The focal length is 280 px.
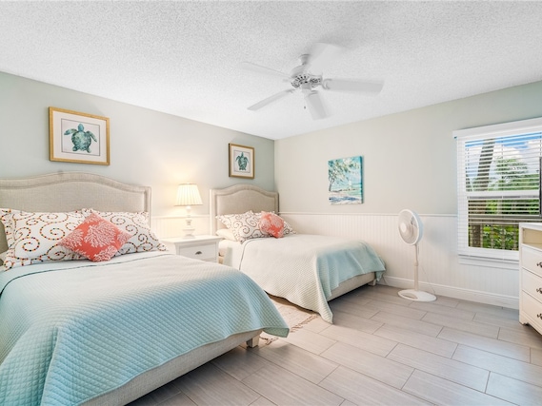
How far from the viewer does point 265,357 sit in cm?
203

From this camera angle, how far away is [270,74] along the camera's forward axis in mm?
2037

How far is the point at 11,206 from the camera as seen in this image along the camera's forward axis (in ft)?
8.07

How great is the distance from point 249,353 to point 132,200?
2.14m

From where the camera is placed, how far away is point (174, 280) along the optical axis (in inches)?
68.6

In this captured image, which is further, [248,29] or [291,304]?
[291,304]

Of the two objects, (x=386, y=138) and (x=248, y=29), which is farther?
(x=386, y=138)

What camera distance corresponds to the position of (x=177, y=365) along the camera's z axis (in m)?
1.64

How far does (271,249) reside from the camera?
3209 mm

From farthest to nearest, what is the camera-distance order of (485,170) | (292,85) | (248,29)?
1. (485,170)
2. (292,85)
3. (248,29)

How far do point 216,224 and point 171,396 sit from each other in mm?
2631

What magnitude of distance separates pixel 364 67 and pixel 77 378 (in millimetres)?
2776

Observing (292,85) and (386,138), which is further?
(386,138)

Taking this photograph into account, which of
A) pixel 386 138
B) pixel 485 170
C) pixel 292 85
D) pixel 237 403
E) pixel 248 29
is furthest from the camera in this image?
pixel 386 138

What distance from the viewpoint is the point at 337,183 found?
4203mm

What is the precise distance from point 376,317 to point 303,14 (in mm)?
2594

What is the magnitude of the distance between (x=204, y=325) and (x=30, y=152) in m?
2.38

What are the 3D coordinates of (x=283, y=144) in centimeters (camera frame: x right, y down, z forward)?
(22, -104, 496)

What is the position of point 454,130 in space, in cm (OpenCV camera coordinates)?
(210, -83, 319)

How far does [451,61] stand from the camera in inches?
91.0

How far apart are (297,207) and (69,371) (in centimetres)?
384

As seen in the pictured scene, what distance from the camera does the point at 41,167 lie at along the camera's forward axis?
2698 mm

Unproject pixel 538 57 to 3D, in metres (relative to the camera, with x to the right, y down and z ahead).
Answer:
(2.18, -1.18, 2.26)
